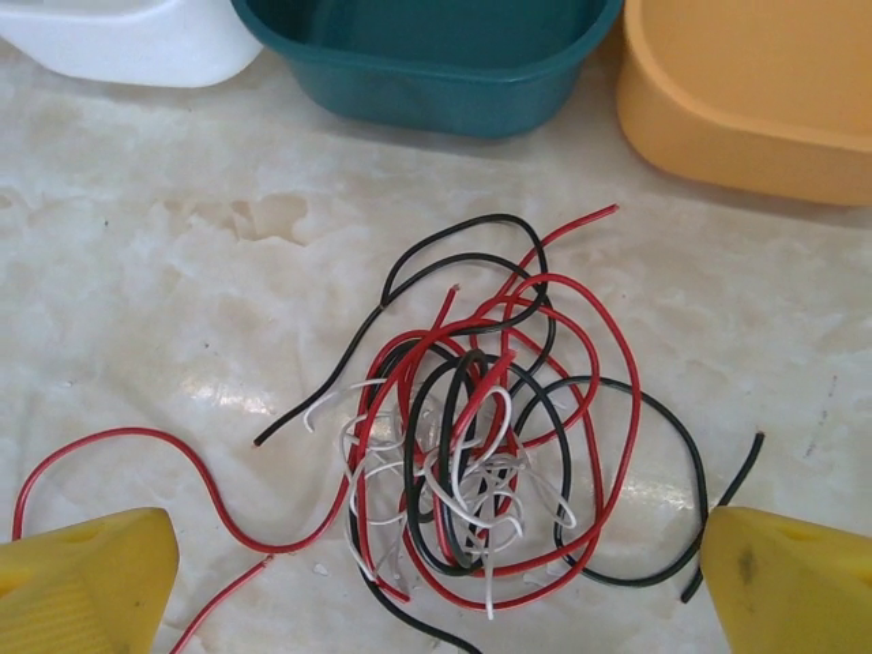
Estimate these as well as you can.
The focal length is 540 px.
From where the fingers are now, what move reaches the white plastic tub at (128, 41)? Give all three directions.
(A) left 13.2 cm, then down 8.6 cm, then forward 19.2 cm (B) right 13.2 cm, then up 8.6 cm, then forward 19.2 cm (C) left 13.2 cm, then up 8.6 cm, then forward 19.2 cm (D) right 13.2 cm, then down 8.6 cm, then forward 19.2 cm
Answer: (C)
Could you tell me how far to the left or right the orange-yellow tub at (745, 94) is from the fingers?
(A) right 15.0 cm (B) left 15.0 cm
Answer: (A)
Vertical misalignment, gripper frame, to the orange-yellow tub at (745, 94): how much and which way?
(A) down 6.5 cm (B) up 6.5 cm
Answer: (B)
Report the distance the orange-yellow tub at (745, 94) lies ahead of the fingertips along the gripper's heading.
(A) 39.2 cm (B) 6.2 cm (C) 21.2 cm (D) 11.4 cm
Answer: (C)
